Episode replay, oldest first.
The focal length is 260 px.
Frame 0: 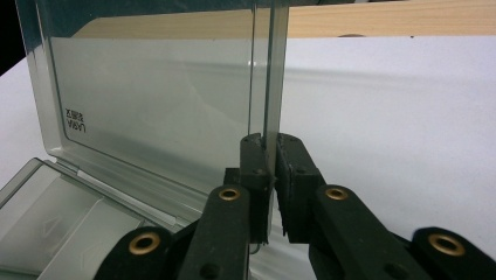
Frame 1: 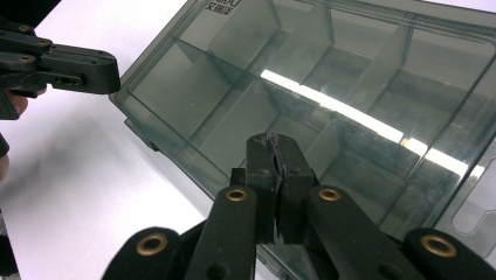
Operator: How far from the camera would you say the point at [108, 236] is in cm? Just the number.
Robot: 19.1
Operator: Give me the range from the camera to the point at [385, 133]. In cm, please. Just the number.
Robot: 14.3
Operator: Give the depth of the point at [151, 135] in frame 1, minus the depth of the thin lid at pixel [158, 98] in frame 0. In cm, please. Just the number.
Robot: 2.2
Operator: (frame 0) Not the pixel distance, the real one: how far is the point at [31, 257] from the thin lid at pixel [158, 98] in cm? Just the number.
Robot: 13.7
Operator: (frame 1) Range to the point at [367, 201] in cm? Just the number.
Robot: 13.4
